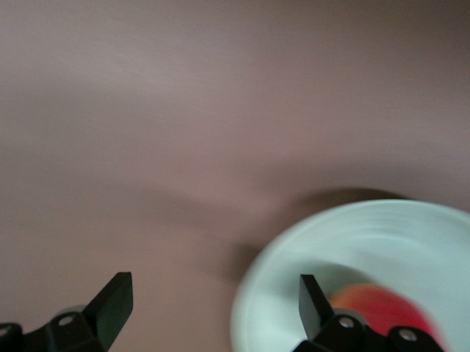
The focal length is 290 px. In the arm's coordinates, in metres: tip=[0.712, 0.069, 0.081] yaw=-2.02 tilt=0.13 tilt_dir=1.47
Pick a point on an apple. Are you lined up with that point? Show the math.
Apple: pixel (378, 308)
Spot straight below the gripper: (234, 231)
Offset right in the picture ≈ 0.110 m
Offset up in the picture ≈ -0.045 m
Picture right, in the arm's axes = (cos(yaw), sin(yaw)) = (cos(-2.02), sin(-2.02)) = (-0.434, -0.901)
Picture up, in the arm's axes = (-sin(yaw), cos(yaw)) = (0.901, -0.434)
Move = offset right * picture right + offset up * picture up = 0.110 * (-0.434, -0.901) + (-0.045) * (0.901, -0.434) = (-0.088, -0.080) m
New position = tip + move = (0.712, 0.069) + (-0.088, -0.080) = (0.624, -0.011) m
Distance to move = sqrt((-0.088)^2 + (-0.080)^2) = 0.119 m
Lined up (within 0.02 m)? 0.119 >= 0.02, so no
